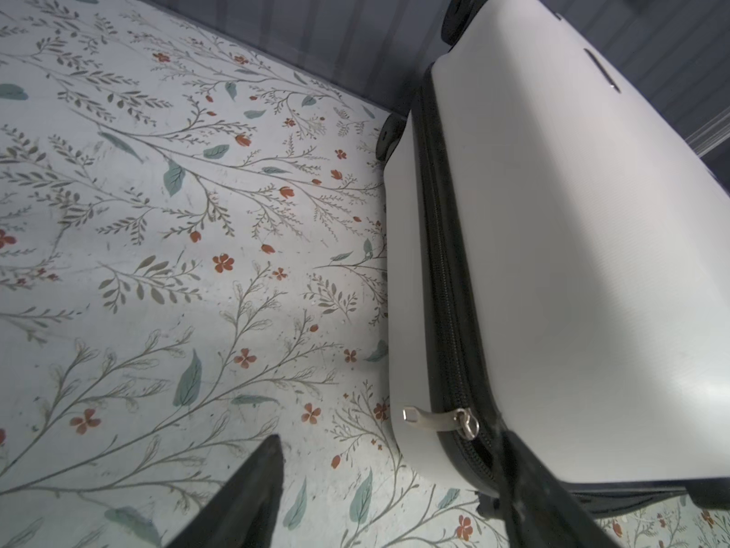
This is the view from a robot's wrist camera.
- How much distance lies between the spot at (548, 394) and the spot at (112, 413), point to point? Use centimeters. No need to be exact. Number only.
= 24
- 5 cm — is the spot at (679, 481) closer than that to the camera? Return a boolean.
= false
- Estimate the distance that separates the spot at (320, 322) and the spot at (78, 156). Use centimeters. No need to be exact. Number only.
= 23
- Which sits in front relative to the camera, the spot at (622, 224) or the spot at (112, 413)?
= spot at (622, 224)
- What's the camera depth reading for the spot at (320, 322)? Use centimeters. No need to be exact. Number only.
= 27
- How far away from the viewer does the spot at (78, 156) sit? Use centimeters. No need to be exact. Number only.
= 27
